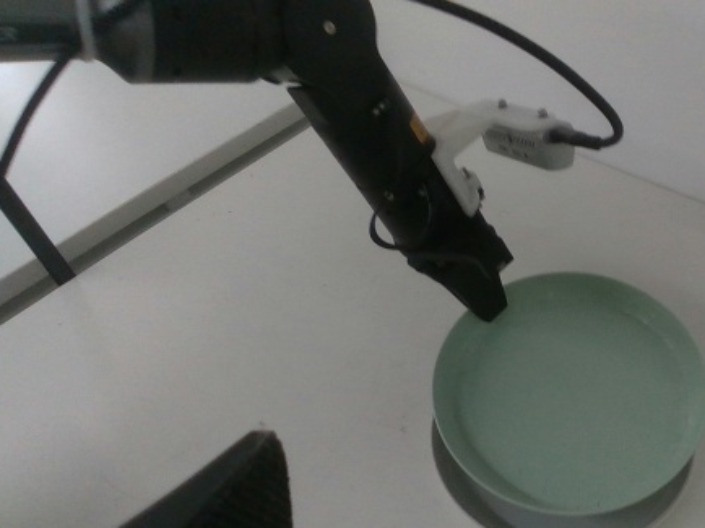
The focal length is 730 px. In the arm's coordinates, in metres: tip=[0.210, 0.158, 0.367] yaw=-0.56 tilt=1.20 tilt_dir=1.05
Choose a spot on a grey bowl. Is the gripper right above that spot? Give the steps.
Grey bowl: at (497, 504)
Where the gripper would land: below the picture
Gap right in the picture ~ -0.022 m
Gap up in the picture ~ 0.213 m
Picture right, in the arm's axes = (cos(yaw), sin(yaw)) = (cos(-0.56), sin(-0.56)) = (0.847, -0.531)
Picture up, in the arm's axes = (-sin(yaw), cos(yaw)) = (0.531, 0.847)
Move = gap right * picture right + gap up * picture up = -0.022 * (0.847, -0.531) + 0.213 * (0.531, 0.847) = (0.094, 0.192) m
New position = tip + move = (0.210, 0.158) + (0.094, 0.192) = (0.304, 0.350) m
Distance to move = sqrt(0.094**2 + 0.192**2) = 0.214 m
Lined up (within 0.02 m)? 0.214 >= 0.02, so no
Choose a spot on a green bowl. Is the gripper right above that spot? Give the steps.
Green bowl: at (579, 390)
Where the gripper would land: below the picture
Gap right in the picture ~ 0.038 m
Gap up in the picture ~ 0.272 m
Picture right, in the arm's axes = (cos(yaw), sin(yaw)) = (cos(-0.56), sin(-0.56)) = (0.847, -0.531)
Picture up, in the arm's axes = (-sin(yaw), cos(yaw)) = (0.531, 0.847)
Move = gap right * picture right + gap up * picture up = 0.038 * (0.847, -0.531) + 0.272 * (0.531, 0.847) = (0.177, 0.210) m
New position = tip + move = (0.210, 0.158) + (0.177, 0.210) = (0.387, 0.368) m
Distance to move = sqrt(0.177**2 + 0.210**2) = 0.275 m
Lined up (within 0.02 m)? 0.275 >= 0.02, so no
